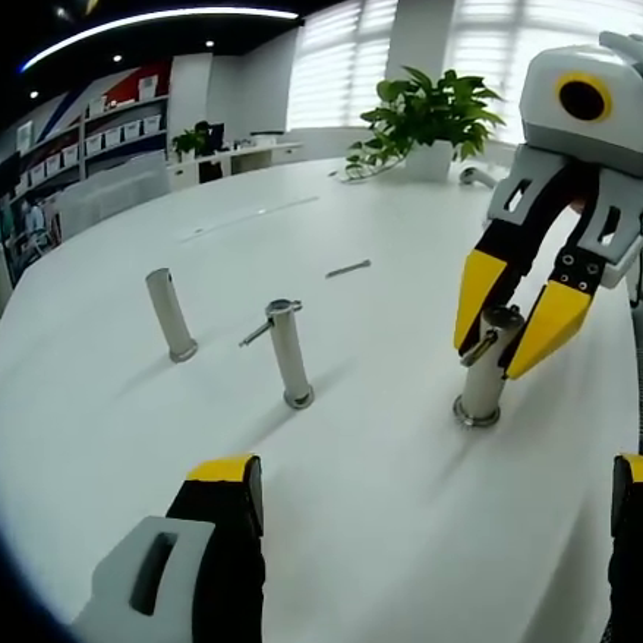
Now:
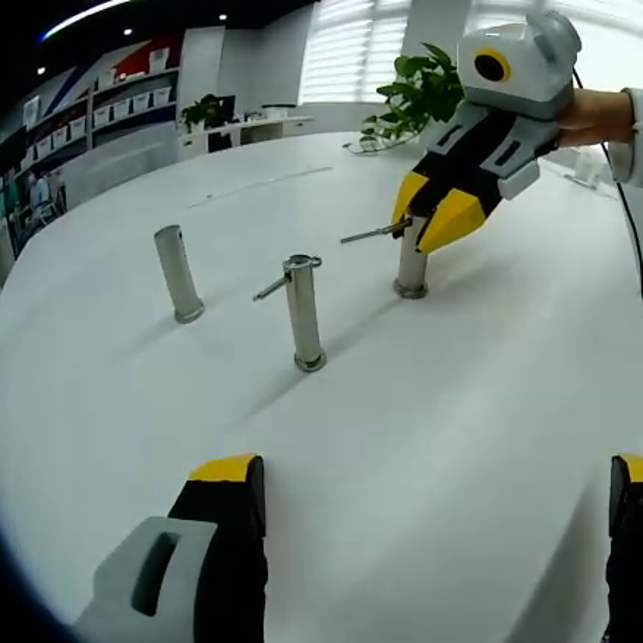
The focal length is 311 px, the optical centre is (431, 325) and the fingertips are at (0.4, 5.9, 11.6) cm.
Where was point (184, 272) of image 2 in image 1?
[176, 314]
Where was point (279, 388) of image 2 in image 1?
[269, 425]
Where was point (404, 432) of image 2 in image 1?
[392, 461]
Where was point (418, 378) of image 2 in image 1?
[404, 409]
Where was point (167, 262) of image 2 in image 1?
[159, 305]
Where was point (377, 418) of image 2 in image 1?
[364, 449]
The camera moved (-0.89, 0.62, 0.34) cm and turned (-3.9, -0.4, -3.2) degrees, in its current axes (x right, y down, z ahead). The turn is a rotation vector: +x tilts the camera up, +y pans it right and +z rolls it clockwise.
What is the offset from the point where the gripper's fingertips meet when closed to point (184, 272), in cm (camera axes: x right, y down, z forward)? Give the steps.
In image 1: (176, 314)
Lens distortion: too large to triangulate
Depth by eye ≈ 15.4 cm
Right of the camera ≈ -16.2 cm
Down from the camera ≈ -3.5 cm
Offset = (right, down, depth) − fingertips = (-16.2, -3.5, 15.4) − (0.4, 5.9, 11.6) = (-16.6, -9.4, 3.8) cm
Between the fingers? no
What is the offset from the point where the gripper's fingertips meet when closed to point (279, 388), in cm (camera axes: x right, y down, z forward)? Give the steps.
In image 1: (269, 425)
Lens distortion: too large to triangulate
Depth by eye ≈ 14.8 cm
Right of the camera ≈ -8.1 cm
Down from the camera ≈ 3.3 cm
Offset = (right, down, depth) − fingertips = (-8.1, 3.3, 14.8) − (0.4, 5.9, 11.6) = (-8.5, -2.6, 3.2) cm
Between the fingers? no
